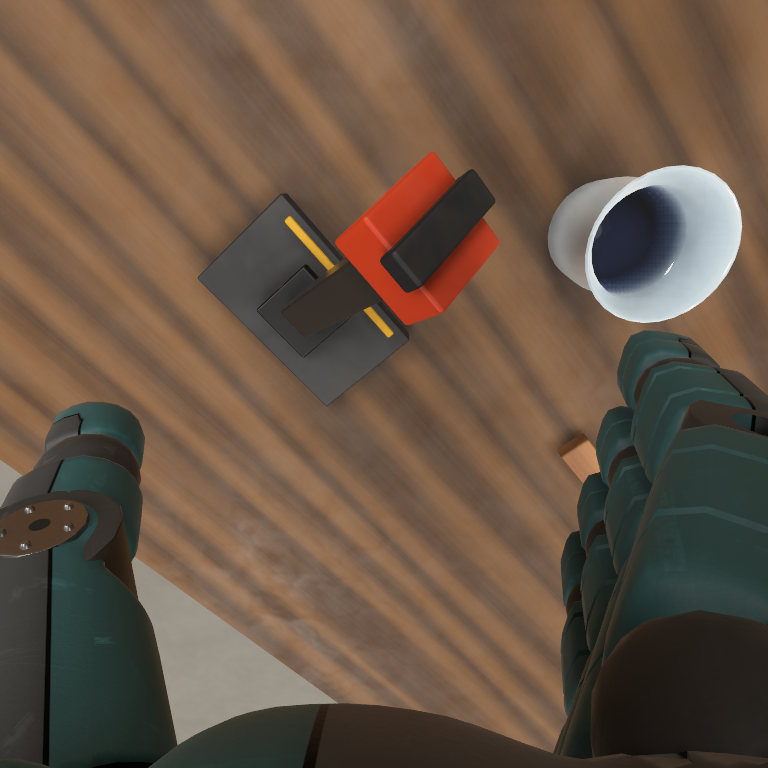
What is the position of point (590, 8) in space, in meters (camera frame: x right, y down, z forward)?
(0.129, -0.235, 0.292)

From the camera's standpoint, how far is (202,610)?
164.8cm

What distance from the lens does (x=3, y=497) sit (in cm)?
145.6

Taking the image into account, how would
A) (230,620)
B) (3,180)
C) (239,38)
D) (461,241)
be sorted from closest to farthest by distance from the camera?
(461,241)
(239,38)
(3,180)
(230,620)

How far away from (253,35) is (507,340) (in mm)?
276

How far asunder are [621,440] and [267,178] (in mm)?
294

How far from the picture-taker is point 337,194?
337 mm

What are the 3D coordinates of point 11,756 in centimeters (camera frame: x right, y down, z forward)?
(-5.0, 5.0, 6.3)

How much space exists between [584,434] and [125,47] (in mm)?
446

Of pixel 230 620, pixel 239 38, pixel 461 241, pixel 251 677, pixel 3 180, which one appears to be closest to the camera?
pixel 461 241

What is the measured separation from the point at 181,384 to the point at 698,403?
0.384 m

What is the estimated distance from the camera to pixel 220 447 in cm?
42.3

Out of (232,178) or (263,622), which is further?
(263,622)

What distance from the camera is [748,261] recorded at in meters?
0.354

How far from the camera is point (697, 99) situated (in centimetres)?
31.1

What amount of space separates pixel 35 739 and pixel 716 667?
0.085m

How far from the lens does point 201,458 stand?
42.8 centimetres

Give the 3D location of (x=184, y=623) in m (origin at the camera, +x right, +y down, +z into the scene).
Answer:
(-0.717, 0.861, 1.674)

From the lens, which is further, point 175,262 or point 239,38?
point 175,262

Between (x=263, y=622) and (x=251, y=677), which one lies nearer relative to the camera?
(x=263, y=622)

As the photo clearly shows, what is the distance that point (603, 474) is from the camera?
0.155 m

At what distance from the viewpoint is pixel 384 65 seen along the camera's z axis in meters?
0.305

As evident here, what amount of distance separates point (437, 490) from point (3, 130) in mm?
434
